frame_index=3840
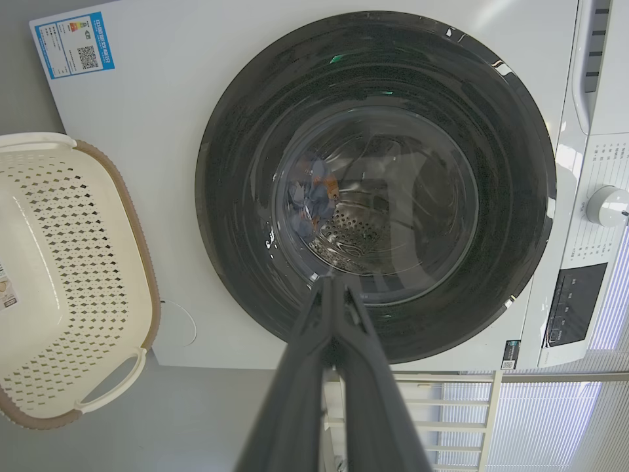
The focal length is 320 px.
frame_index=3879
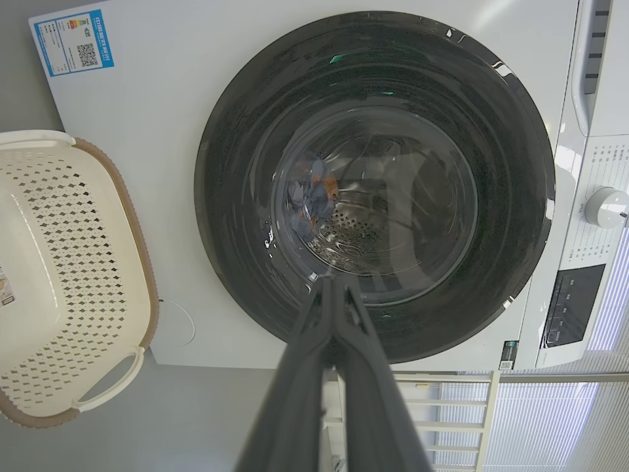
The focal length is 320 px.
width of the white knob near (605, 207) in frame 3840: 5.3 cm
